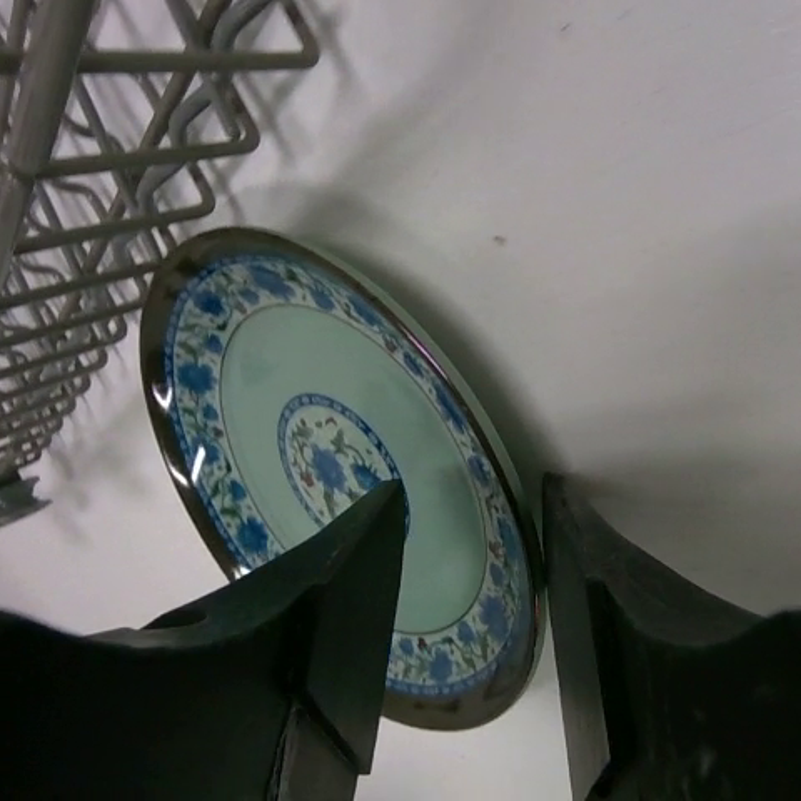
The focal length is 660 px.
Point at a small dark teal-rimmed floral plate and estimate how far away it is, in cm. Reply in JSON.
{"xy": [296, 396], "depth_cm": 16.9}
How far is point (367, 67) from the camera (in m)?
0.131
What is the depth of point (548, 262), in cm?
12.6
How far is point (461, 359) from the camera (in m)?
0.148
